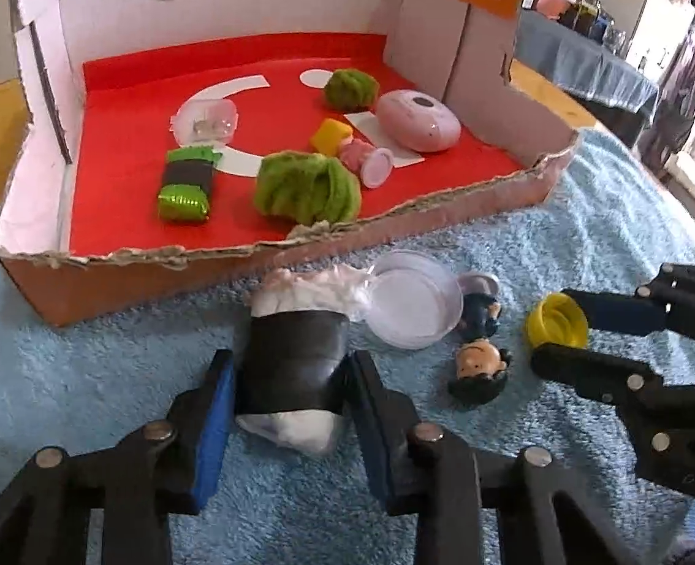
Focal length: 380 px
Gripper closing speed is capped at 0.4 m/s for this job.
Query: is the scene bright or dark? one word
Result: Bright
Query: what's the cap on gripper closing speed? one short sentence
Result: The gripper closing speed is capped at 0.4 m/s.
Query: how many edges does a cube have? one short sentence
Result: A cube has 12 edges.
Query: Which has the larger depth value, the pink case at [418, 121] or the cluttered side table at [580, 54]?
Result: the cluttered side table
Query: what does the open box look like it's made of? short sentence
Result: It looks like it's made of cardboard.
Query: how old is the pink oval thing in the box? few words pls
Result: Can't tell from a photo
